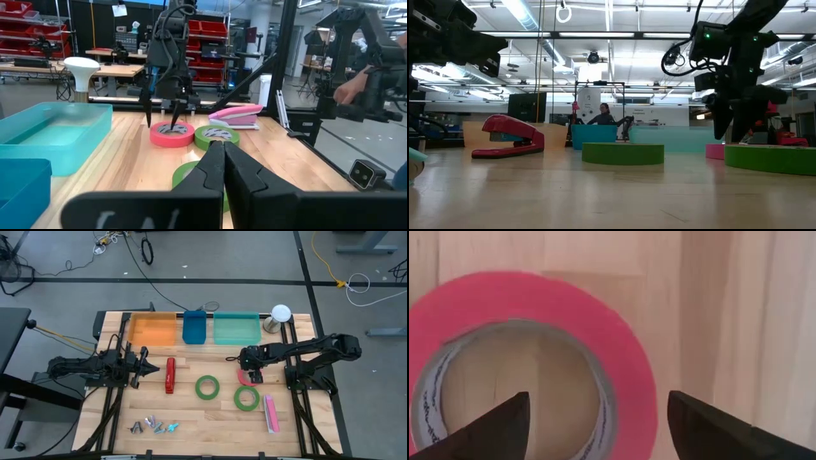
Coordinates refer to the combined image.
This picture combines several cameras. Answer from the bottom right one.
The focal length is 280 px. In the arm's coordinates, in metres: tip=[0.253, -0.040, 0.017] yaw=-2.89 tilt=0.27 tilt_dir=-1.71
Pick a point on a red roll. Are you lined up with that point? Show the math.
Red roll: at (508, 385)
Spot straight below the gripper: (596, 395)
Gap right in the image ≈ -0.040 m
Gap up in the image ≈ 0.002 m
Image right, in the arm's axes = (cos(yaw), sin(yaw)) = (cos(-2.89), sin(-2.89)) = (-0.969, -0.249)
Image up, in the arm's axes = (-sin(yaw), cos(yaw)) = (0.249, -0.969)
Move = gap right × image right + gap up × image up = -0.040 × (-0.969, -0.249) + 0.002 × (0.249, -0.969) = (0.039, 0.008) m
Target = tip + move = (0.253, -0.040) + (0.039, 0.008) = (0.292, -0.032) m
Distance to move = √(0.039² + 0.008²) = 0.040 m
Lined up (within 0.02 m)? 0.040 ≥ 0.02, so no
